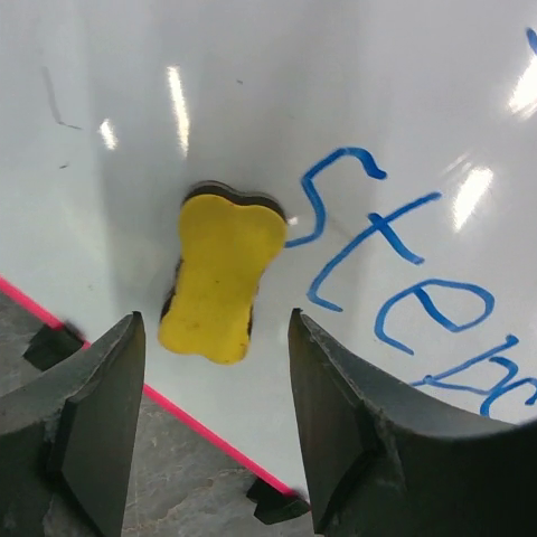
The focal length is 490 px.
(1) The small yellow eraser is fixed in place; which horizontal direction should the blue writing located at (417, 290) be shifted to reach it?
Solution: left
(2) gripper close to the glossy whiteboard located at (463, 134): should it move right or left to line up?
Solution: right
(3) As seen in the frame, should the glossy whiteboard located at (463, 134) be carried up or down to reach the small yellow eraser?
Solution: down
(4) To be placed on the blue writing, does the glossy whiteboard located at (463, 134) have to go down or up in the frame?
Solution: down
